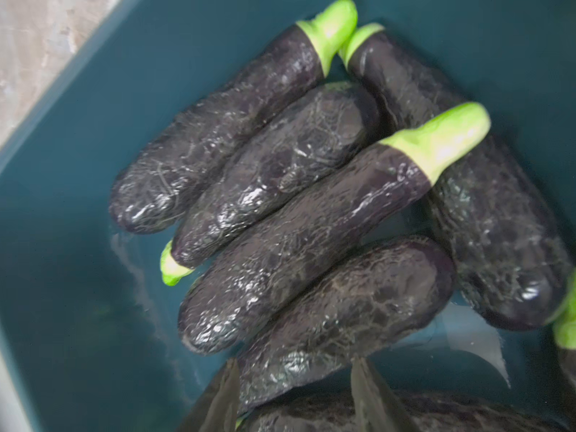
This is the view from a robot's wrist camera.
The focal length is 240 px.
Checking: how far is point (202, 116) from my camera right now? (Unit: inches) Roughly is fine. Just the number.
5
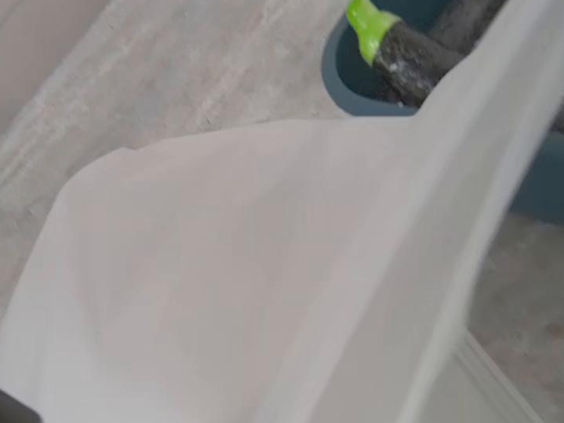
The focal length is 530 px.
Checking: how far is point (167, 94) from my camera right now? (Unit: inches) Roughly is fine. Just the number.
19
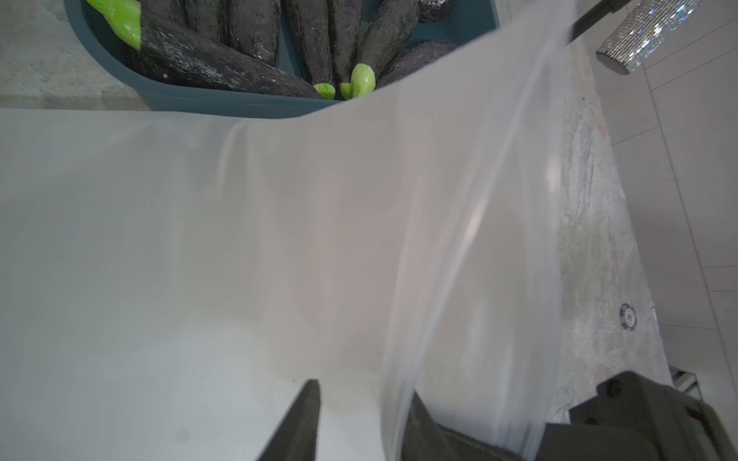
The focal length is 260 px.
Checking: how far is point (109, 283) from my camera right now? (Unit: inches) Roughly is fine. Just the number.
7
